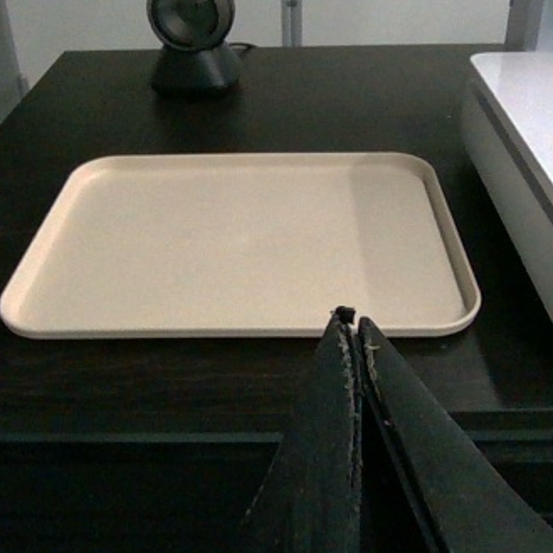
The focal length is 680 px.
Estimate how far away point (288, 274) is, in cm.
46.3
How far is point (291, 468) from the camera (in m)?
0.07
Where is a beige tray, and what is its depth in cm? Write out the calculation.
Location: (155, 246)
Opposite edges: (30, 246), (460, 243)
Size in pixels = √((460 - 30)² + (246 - 243)²) = 430 px
Actual size ≈ 30.2 cm
Depth = focal length × actual size / size in pixels = 680 × 30.2 / 430 = 47.8 cm
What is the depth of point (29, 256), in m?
0.47
